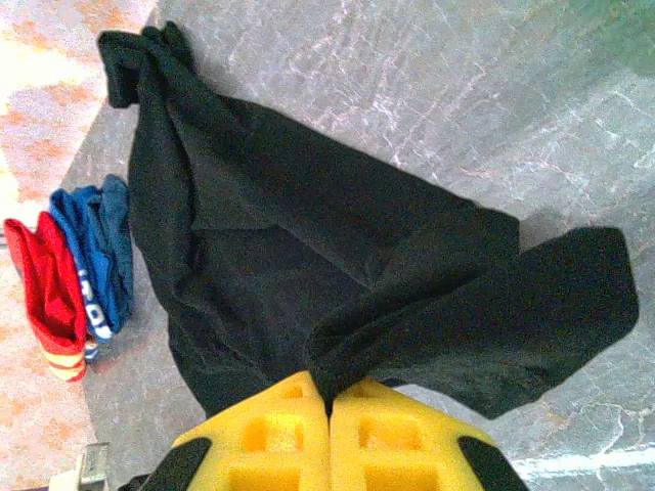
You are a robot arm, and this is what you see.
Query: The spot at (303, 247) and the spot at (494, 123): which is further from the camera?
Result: It would be the spot at (303, 247).
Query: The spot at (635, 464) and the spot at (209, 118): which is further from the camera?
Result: It would be the spot at (209, 118).
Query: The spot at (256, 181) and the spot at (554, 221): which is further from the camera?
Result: It would be the spot at (256, 181).
